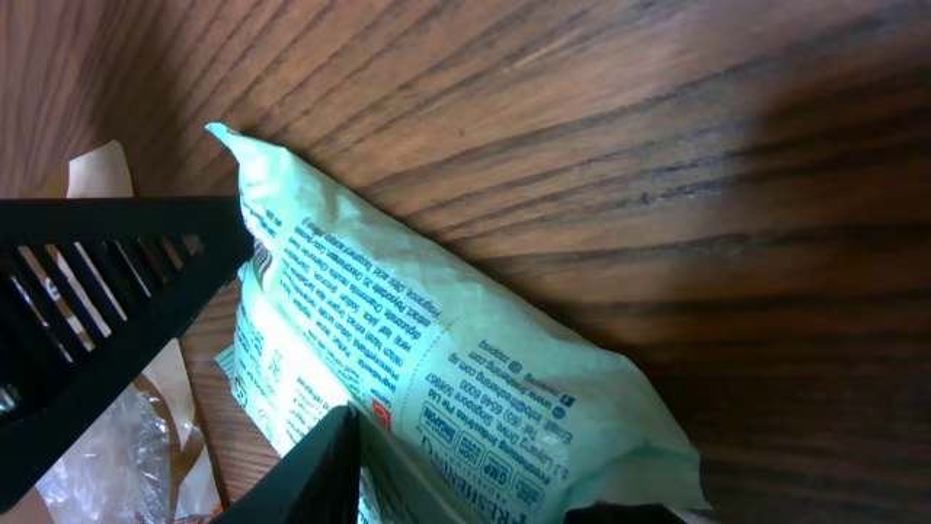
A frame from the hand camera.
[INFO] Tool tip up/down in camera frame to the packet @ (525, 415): up
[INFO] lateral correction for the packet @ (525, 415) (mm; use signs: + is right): 11
